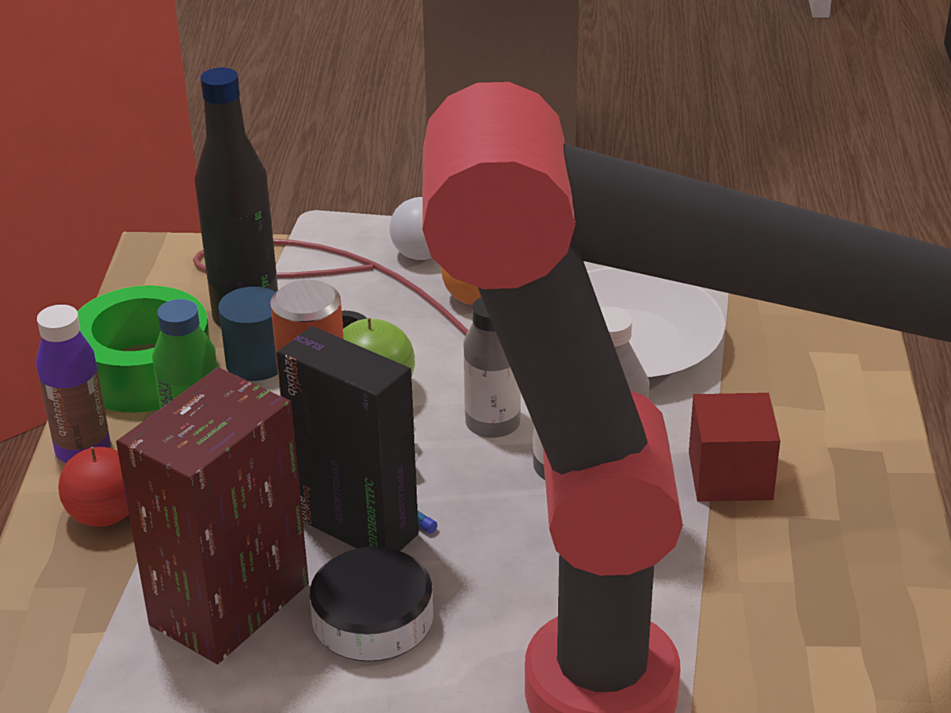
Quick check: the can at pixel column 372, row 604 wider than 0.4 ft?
no
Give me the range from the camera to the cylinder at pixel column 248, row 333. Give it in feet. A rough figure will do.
Its depth is about 5 ft.
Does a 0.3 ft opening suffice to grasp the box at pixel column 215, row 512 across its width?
no
